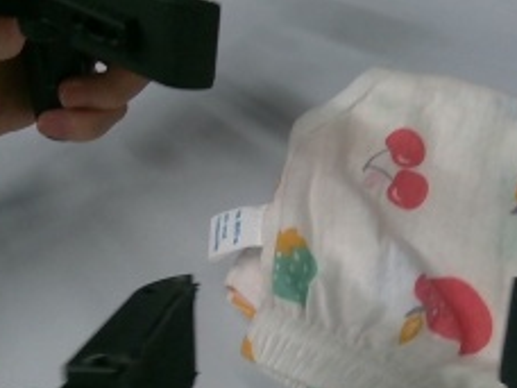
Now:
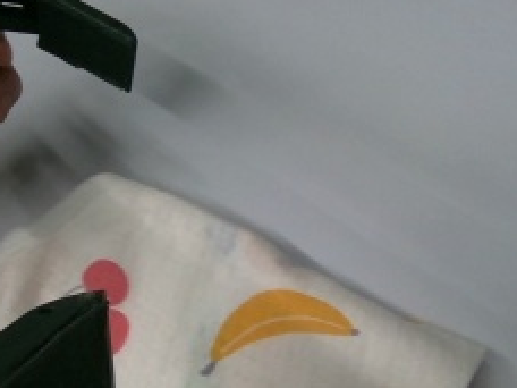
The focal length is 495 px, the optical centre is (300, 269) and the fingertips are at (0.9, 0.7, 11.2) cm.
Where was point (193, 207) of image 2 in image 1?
[476, 85]
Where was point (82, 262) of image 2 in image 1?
[382, 131]
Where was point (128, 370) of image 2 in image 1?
[434, 218]
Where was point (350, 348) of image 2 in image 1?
out of view
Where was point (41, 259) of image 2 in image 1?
[343, 132]
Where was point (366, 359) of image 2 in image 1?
out of view
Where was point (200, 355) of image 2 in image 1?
[508, 199]
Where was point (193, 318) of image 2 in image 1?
[494, 172]
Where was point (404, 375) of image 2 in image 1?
out of view
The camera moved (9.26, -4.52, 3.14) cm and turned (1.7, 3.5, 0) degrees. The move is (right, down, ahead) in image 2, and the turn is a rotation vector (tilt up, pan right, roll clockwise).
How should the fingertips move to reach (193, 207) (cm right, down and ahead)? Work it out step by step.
In image 1: (476, 85)
Lens distortion: small
With the camera's turn undone = (476, 85) rotated by (-1.7, -3.5, 0) degrees = (441, 105)
Shift in x = 441 − 193 = 248 px
Pixels from centre = 441 − 300 = 141 px
Depth = (focal length × move right − pixels from centre × move ahead) ÷ shift = (495 × 9.26 − 141 × 3.14) ÷ 248 = (4583.7 − 442.74) ÷ 248 = 4140.96 ÷ 248 = 16.7 cm
Right of the camera = (x − centre x) × depth ÷ focal length = (193 − 300) × 16.7 ÷ 495 = -3.6 cm
Down from the camera = (y − centre y) × depth ÷ focal length = (207 − 269) × 16.7 ÷ 495 = -2.1 cm
Offset = (right, down, depth) − fingertips = (-3.6, -2.1, 16.7) − (0.9, 0.7, 11.2) = (-4.5, -2.8, 5.5) cm
Between the fingers? no
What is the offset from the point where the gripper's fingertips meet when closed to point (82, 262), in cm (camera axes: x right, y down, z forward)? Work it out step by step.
In image 1: (382, 131)
Lens distortion: small
With the camera's turn undone = (382, 131) rotated by (-1.7, -3.5, 0) degrees = (351, 148)
Shift in x = 351 − 82 = 269 px
Pixels from centre = 351 − 300 = 51 px
Depth = (focal length × move right − pixels from centre × move ahead) ÷ shift = (495 × 9.26 − 51 × 3.14) ÷ 269 = (4583.7 − 160.14) ÷ 269 = 4423.56 ÷ 269 = 16.4 cm
Right of the camera = (x − centre x) × depth ÷ focal length = (82 − 300) × 16.4 ÷ 495 = -7.2 cm
Down from the camera = (y − centre y) × depth ÷ focal length = (262 − 269) × 16.4 ÷ 495 = -0.2 cm
Offset = (right, down, depth) − fingertips = (-7.2, -0.2, 16.4) − (0.9, 0.7, 11.2) = (-8.1, -0.9, 5.2) cm
Between the fingers? no
